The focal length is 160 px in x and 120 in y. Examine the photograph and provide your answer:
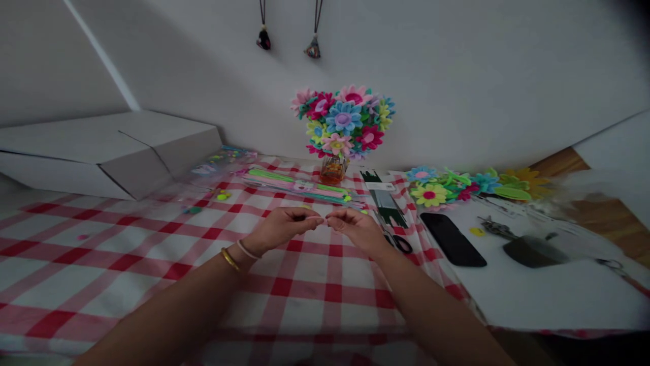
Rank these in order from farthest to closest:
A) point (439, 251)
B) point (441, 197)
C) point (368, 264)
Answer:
point (441, 197), point (439, 251), point (368, 264)

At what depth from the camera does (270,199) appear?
0.43 metres

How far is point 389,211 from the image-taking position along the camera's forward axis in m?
0.47

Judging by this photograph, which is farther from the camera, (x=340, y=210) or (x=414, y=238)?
(x=414, y=238)

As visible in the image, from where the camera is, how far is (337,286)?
10.74 inches

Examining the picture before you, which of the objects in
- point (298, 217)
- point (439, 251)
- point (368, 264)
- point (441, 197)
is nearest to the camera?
point (298, 217)

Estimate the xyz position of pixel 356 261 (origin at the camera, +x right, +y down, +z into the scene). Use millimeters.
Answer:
(56, 201, 314)

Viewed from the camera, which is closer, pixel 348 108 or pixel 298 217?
pixel 298 217

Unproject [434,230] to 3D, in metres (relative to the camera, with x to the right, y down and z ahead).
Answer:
(0.282, 0.162, 0.423)

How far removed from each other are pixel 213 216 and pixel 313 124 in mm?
366

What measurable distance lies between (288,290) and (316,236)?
5.01 inches

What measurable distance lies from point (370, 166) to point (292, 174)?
368 millimetres

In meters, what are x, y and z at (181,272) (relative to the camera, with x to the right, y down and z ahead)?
(-0.229, 0.184, 0.249)

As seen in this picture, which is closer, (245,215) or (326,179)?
(245,215)

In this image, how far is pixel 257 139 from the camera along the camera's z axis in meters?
0.59

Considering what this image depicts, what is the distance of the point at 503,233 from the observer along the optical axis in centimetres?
45.2

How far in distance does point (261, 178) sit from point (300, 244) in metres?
0.27

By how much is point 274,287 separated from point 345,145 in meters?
0.39

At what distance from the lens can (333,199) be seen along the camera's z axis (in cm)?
44.9

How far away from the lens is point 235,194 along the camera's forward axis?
0.42 m

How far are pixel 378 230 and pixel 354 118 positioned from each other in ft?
0.96

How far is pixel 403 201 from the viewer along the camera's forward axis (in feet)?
1.71

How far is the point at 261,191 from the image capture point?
45.1cm
